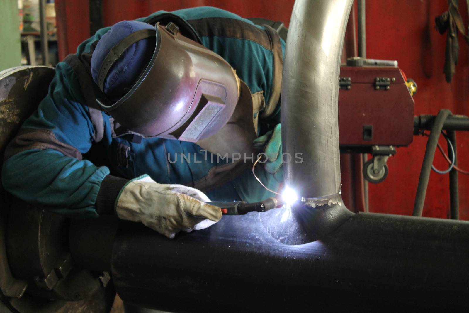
The black welding hose at column 429, row 161 is roughly 3 centimetres across.
From one end to the other, the welding helmet at column 164, row 83 is roughly 32 centimetres.
Edge to edge, the welding helmet at column 164, row 83 spans 23 centimetres.
In camera coordinates, the white leather glove at column 165, row 207 has a depth of 112 centimetres.
Between the welding helmet at column 164, row 83 and the black welding hose at column 429, row 161, the nearer to the camera turns out to be the welding helmet.
